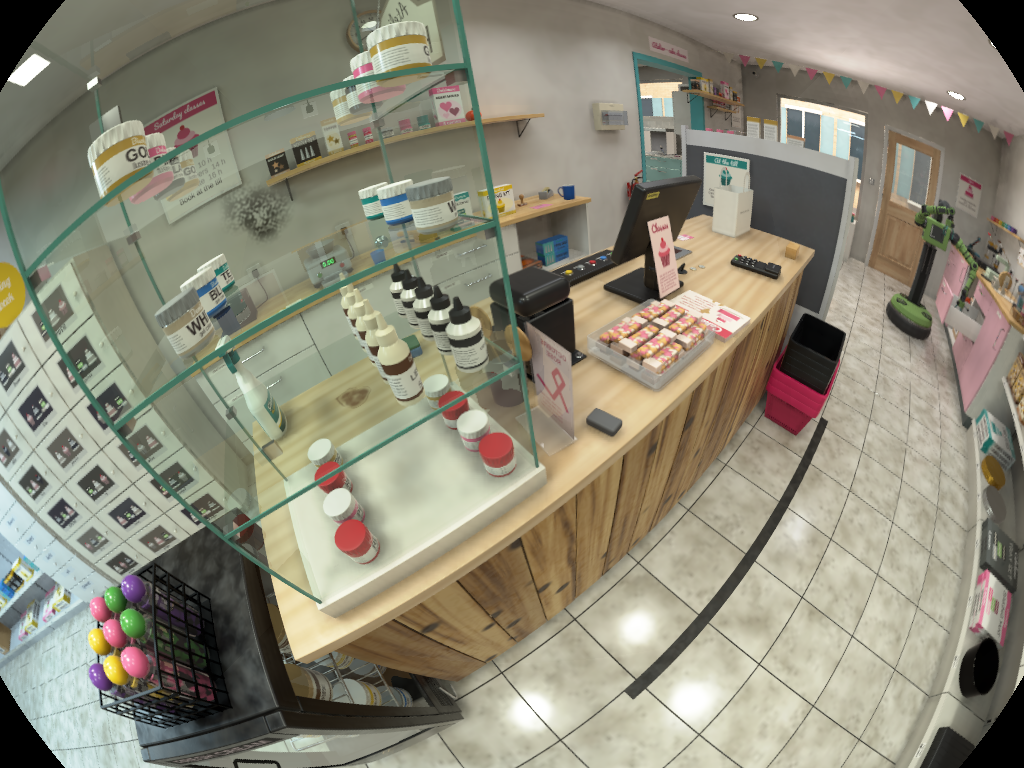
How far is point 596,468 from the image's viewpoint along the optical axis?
553mm

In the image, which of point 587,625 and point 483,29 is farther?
point 483,29

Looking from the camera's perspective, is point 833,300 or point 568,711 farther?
point 833,300

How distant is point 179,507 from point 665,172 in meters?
6.895

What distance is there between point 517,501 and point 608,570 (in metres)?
0.946

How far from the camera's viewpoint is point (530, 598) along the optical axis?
2.688ft

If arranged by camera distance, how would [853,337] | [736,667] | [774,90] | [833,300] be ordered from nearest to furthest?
[736,667] < [853,337] < [833,300] < [774,90]

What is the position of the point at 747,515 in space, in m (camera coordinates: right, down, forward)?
(1.027, 0.573, 1.240)

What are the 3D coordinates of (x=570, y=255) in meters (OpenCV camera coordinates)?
(0.412, -0.905, 2.369)

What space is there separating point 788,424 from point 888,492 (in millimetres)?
755

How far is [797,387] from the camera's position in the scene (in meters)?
1.322

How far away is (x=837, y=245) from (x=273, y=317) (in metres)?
2.160

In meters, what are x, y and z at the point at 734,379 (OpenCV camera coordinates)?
(0.752, -0.015, 1.040)

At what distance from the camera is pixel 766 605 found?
3.036 feet

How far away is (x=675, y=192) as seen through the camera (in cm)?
73.5

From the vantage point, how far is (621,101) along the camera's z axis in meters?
2.286

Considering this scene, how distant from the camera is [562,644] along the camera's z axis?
101.7 centimetres

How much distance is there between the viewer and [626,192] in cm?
283.8

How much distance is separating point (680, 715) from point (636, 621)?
415 mm

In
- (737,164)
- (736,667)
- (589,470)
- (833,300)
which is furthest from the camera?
(833,300)

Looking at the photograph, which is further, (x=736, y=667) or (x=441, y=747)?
(x=736, y=667)

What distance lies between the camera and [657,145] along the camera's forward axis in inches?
190.62

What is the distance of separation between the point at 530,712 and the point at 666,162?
6.435 m
